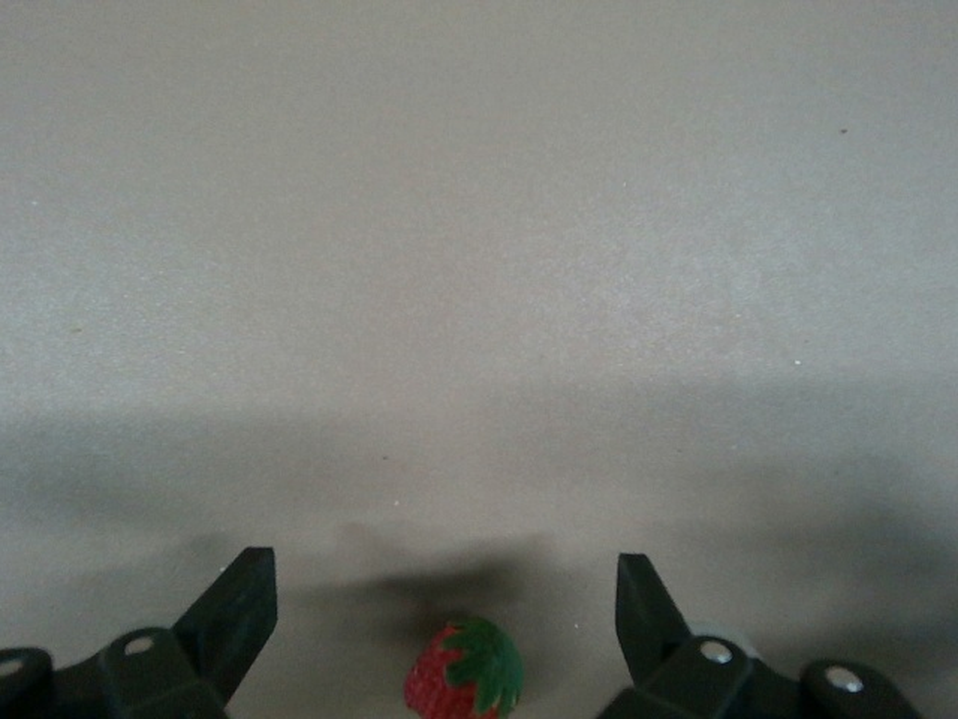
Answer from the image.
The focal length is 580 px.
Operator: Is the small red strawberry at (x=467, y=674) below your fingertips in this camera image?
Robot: Yep
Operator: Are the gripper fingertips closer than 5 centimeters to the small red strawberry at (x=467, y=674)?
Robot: Yep
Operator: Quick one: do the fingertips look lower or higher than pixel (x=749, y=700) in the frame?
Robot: Higher
